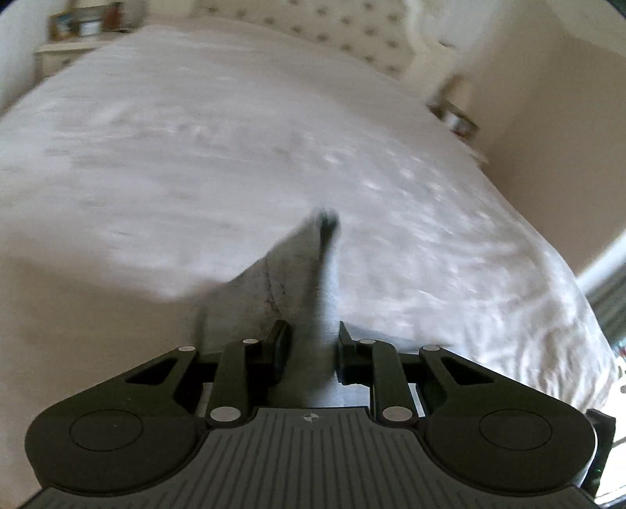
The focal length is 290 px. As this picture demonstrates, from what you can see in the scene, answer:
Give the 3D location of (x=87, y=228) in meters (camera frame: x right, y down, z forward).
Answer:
(-0.291, -0.048, 0.302)

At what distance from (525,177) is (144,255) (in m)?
2.24

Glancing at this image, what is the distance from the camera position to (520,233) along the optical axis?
785mm

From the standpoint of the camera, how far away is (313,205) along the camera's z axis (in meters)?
0.48

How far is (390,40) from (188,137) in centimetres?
161.5

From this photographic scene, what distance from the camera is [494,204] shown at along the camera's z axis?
892 millimetres

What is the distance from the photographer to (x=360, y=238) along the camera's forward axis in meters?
0.47

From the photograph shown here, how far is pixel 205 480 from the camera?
41 millimetres

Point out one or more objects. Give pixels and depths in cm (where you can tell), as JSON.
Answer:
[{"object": "tufted headboard", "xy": [313, 27], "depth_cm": 127.6}, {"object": "nightstand", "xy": [58, 54]}]

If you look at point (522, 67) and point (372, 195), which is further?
point (522, 67)

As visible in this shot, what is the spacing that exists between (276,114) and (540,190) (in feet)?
6.11

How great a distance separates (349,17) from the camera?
124.2 centimetres

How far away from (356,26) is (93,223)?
1767 millimetres

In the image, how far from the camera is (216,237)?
1.219 ft

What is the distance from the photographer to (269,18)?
47.18 inches

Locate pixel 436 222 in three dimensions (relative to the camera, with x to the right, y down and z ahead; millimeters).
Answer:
(293, -96, 619)

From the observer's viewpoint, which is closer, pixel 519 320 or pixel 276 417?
pixel 276 417

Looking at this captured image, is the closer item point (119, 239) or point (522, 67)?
point (119, 239)
